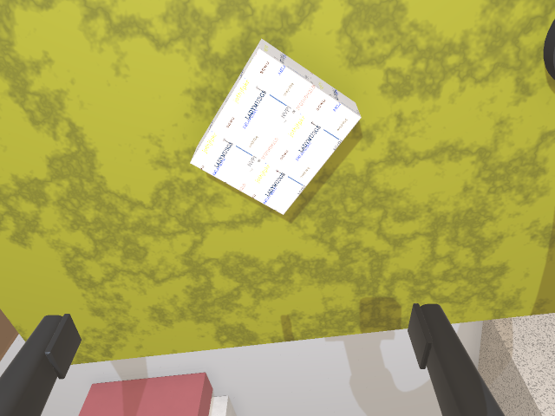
Prompt: What is the Euclidean distance between the box near (275, 129) and the spot at pixel (388, 302)?
Response: About 29.5 centimetres

Prompt: Let me know the depth of the box near (275, 129).
Response: About 37.9 centimetres

Prompt: In three-dimensional space, how far apart are the spot at pixel (107, 409) and the spot at pixel (359, 12)?
Response: About 170.4 centimetres

Prompt: What is the true 3D distance from the spot at pixel (250, 164) to the spot at pixel (213, 291)?
Response: About 21.6 centimetres

Prompt: whether the spot at pixel (107, 409) is farther from the viewer than the spot at pixel (388, 302)
Reply YES or NO.
Response: YES

Prompt: Depth estimate for the spot at pixel (213, 291), please.
Response: About 54.5 centimetres

Prompt: Would you say the spot at pixel (222, 341) lies more than 40 centimetres from where the camera is? Reply YES or NO.
Response: YES

